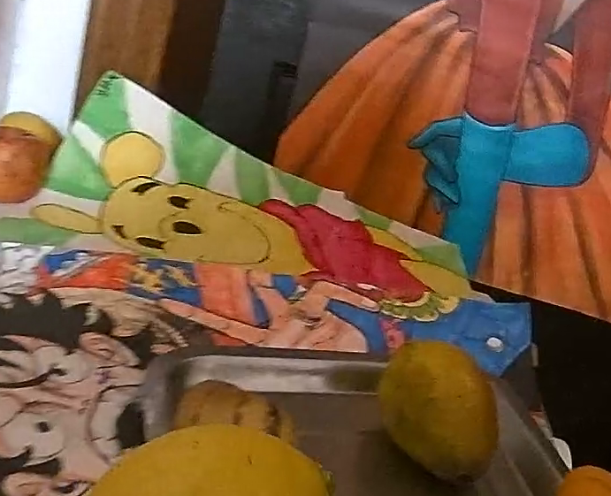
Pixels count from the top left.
> 1200 millimetres: is the surface at <80, 78> farther than that from the camera? Reply YES or NO.
NO
> I need to know which is nearer the camera, the surface at <586, 303> or the surface at <152, 415>.
the surface at <152, 415>
> How far from the camera would you say the surface at <190, 214> is? (Unit: mm)
528 millimetres
> Which has the larger distance to the camera, the surface at <421, 480> or the surface at <228, 125>?
the surface at <228, 125>
> How far does the camera sit from the surface at <362, 62>? (Unit: mm)
769 millimetres
